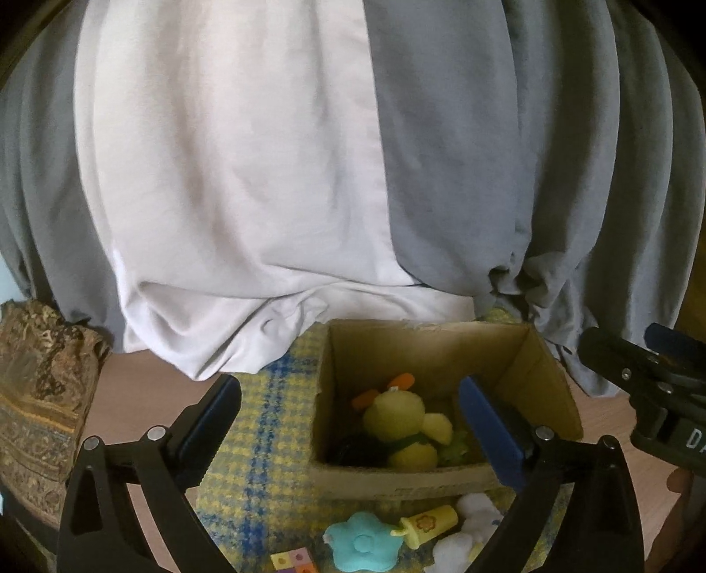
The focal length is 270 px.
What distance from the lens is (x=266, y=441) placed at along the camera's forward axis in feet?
0.98

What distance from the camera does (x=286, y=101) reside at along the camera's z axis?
229mm

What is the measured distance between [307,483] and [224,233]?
32.1cm

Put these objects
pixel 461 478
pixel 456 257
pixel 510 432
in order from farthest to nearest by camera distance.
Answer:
pixel 456 257 → pixel 461 478 → pixel 510 432

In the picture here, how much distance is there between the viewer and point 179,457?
5.6 cm

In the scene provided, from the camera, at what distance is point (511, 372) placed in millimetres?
294

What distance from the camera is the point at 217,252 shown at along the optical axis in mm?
294

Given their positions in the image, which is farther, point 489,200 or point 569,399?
point 489,200

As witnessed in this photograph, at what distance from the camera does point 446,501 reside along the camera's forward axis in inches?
9.07

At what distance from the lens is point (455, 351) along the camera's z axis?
28.3cm

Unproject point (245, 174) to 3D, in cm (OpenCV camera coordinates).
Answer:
(-12.9, -13.7, 29.2)

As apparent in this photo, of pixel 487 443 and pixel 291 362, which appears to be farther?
pixel 291 362

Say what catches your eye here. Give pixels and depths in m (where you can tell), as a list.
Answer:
- multicoloured cube (294, 563)
- yellow-and-blue checked cloth (274, 441): 0.299 m
- white curtain (229, 176): 0.295 m
- turquoise flower-shaped toy (364, 543)
- bench (145, 380): 0.360 m

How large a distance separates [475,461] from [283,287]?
366 mm

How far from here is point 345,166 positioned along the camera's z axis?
33.8cm

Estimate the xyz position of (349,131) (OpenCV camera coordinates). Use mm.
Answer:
(-4, -206, 322)

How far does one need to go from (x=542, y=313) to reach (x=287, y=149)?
0.50 meters

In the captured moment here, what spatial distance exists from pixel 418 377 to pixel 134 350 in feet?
1.72
